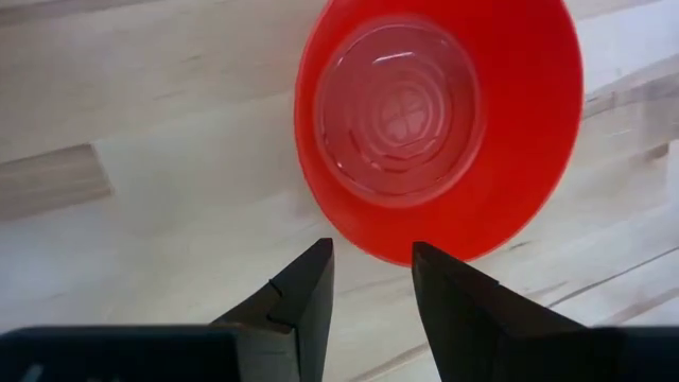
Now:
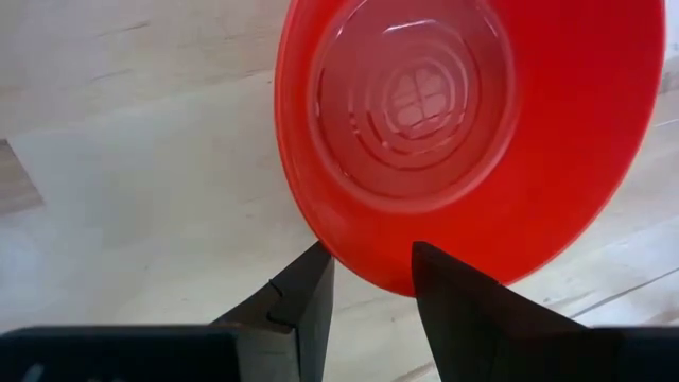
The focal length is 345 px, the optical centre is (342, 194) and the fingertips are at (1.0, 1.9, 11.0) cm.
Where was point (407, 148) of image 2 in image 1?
[398, 153]
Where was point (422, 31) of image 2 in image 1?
[403, 60]
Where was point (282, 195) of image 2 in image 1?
[299, 191]
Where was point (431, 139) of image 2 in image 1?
[418, 145]
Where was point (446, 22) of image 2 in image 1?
[421, 54]
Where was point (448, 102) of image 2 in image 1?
[431, 115]
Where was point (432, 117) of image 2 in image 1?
[415, 128]
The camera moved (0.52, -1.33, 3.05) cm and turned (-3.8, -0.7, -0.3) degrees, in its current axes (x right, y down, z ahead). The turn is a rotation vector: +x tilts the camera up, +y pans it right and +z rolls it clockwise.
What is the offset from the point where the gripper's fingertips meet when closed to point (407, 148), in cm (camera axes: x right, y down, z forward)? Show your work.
Match in image 1: (398, 153)
Lens distortion: small
Corrected for the turn = (398, 153) rotated by (3.8, 0.7, 0.3) degrees = (403, 130)
Parallax in y = 130 - 148 = -18 px
Pixels from centre = 130 - 194 = -64 px
Depth = (focal length * move down - pixels from centre * move ahead) / parallax = (345 * (-1.33) - (-64) * 3.05) / (-18) = (-458.85 - (-195.2)) / (-18) = -263.65 / (-18) = 14.6 cm
Right of the camera = (x - centre x) * depth / focal length = (407 - 342) * 14.6 / 345 = 2.8 cm
Down from the camera = (y - centre y) * depth / focal length = (148 - 194) * 14.6 / 345 = -1.9 cm
From the fingertips = (right, down, depth) - fingertips = (2.8, -1.9, 14.6) - (1.0, 1.9, 11.0) = (1.8, -3.8, 3.6) cm
Would the fingertips close on that exact spot? no
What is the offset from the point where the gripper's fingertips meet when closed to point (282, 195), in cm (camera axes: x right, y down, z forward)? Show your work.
Match in image 1: (299, 191)
Lens distortion: small
Corrected for the turn = (299, 191) rotated by (3.8, 0.7, 0.3) degrees = (303, 168)
Parallax in y = 168 - 195 = -27 px
Pixels from centre = 168 - 194 = -26 px
Depth = (focal length * move down - pixels from centre * move ahead) / parallax = (345 * (-1.33) - (-26) * 3.05) / (-27) = (-458.85 - (-79.3)) / (-27) = -379.55 / (-27) = 14.1 cm
Right of the camera = (x - centre x) * depth / focal length = (282 - 342) * 14.1 / 345 = -2.5 cm
Down from the camera = (y - centre y) * depth / focal length = (195 - 194) * 14.1 / 345 = 0.0 cm
From the fingertips = (right, down, depth) - fingertips = (-2.5, 0.0, 14.1) - (1.0, 1.9, 11.0) = (-3.5, -1.9, 3.1) cm
Would the fingertips close on that exact spot? no
